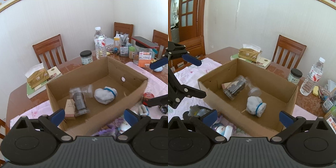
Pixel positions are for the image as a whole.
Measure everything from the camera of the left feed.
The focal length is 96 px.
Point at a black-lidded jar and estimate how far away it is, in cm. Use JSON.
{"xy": [86, 57], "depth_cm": 54.7}
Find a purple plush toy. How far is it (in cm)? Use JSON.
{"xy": [109, 129], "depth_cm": 23.9}
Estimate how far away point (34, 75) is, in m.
0.450
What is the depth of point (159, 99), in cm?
12.9
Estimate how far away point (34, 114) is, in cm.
34.8
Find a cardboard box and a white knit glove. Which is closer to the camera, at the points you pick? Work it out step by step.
Cardboard box: at (128, 102), depth ≈ 26.2 cm
White knit glove: at (105, 95), depth ≈ 33.0 cm
Comparison: 26.2 < 33.0
Closer to the camera: cardboard box
